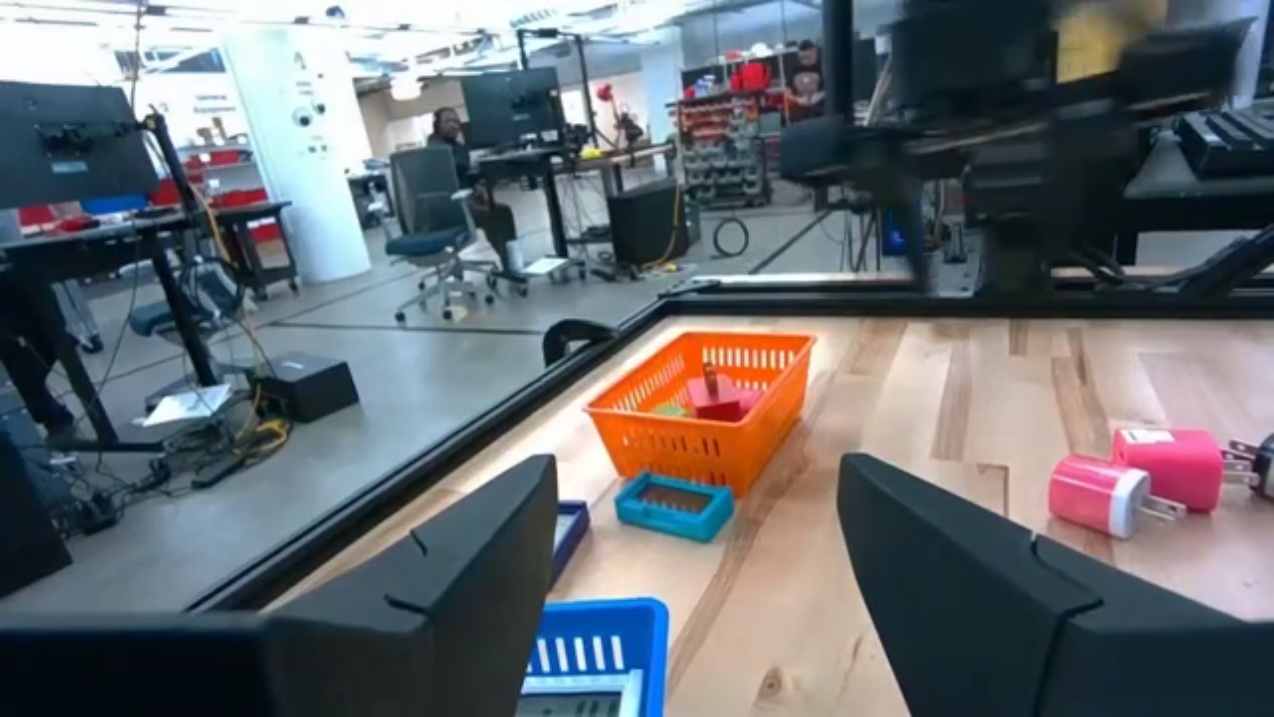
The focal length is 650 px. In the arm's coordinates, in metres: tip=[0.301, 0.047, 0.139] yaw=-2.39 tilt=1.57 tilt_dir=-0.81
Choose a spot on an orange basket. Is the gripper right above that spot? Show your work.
Orange basket: at (705, 451)
Where the gripper would land: below the image
Offset right in the image ≈ 0.008 m
Offset up in the image ≈ 0.249 m
Image right, in the arm's axes = (cos(yaw), sin(yaw)) = (cos(-2.39), sin(-2.39)) = (-0.731, -0.683)
Image up, in the arm's axes = (-sin(yaw), cos(yaw)) = (0.683, -0.731)
Move = offset right · image right + offset up · image up = 0.008 · (-0.731, -0.683) + 0.249 · (0.683, -0.731) = (0.164, -0.187) m
New position = tip + move = (0.301, 0.047) + (0.164, -0.187) = (0.465, -0.140) m
Length of the move = √(0.164² + (-0.187)²) = 0.249 m
Lined up (within 0.02 m)? 0.249 ≥ 0.02, so no
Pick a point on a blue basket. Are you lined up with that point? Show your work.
Blue basket: at (604, 636)
Where the gripper would land: below the image
Offset right in the image ≈ -0.042 m
Offset up in the image ≈ 0.094 m
Image right, in the arm's axes = (cos(yaw), sin(yaw)) = (cos(-2.39), sin(-2.39)) = (-0.731, -0.683)
Image up, in the arm's axes = (-sin(yaw), cos(yaw)) = (0.683, -0.731)
Move = offset right · image right + offset up · image up = -0.042 · (-0.731, -0.683) + 0.094 · (0.683, -0.731) = (0.095, -0.040) m
New position = tip + move = (0.301, 0.047) + (0.095, -0.040) = (0.396, 0.007) m
Length of the move = √(0.095² + (-0.040)²) = 0.103 m
Lined up (within 0.02 m)? 0.103 ≥ 0.02, so no
